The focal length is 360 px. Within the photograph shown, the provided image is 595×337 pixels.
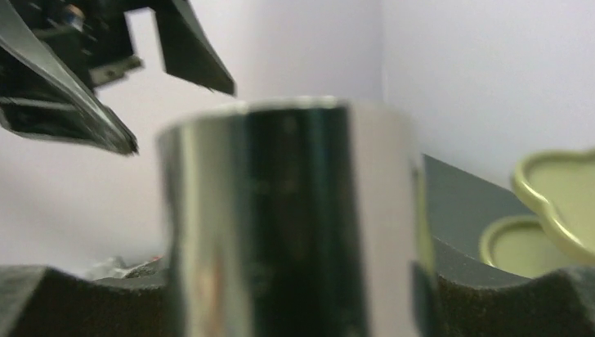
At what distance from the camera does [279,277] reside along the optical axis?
0.079 metres

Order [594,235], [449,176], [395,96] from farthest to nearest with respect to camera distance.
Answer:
1. [395,96]
2. [449,176]
3. [594,235]

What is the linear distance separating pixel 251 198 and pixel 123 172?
2.328ft

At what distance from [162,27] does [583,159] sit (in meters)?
0.441

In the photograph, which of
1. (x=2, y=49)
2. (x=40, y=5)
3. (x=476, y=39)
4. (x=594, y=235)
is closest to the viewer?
(x=2, y=49)

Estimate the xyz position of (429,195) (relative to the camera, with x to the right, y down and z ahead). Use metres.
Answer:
(0.266, 0.055, 0.699)

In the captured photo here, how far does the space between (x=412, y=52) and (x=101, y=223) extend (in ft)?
2.486

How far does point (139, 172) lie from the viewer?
727 millimetres

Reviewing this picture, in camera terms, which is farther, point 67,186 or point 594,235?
point 67,186

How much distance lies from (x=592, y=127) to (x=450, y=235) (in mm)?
275

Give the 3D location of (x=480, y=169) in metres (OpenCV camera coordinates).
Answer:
(0.395, 0.003, 0.740)

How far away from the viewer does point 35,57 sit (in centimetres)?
19.3

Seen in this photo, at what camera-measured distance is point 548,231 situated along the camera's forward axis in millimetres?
311

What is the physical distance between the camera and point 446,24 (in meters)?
0.691

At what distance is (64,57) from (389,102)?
815 millimetres

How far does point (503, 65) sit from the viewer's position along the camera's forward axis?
2.009ft

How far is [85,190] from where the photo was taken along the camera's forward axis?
0.694m

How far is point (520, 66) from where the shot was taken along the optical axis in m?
0.587

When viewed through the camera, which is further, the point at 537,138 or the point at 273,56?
the point at 273,56

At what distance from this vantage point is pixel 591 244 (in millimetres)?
279

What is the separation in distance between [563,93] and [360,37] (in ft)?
1.492

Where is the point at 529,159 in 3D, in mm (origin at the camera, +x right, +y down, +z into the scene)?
(261, -11, 381)

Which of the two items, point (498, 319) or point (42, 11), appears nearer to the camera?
point (498, 319)
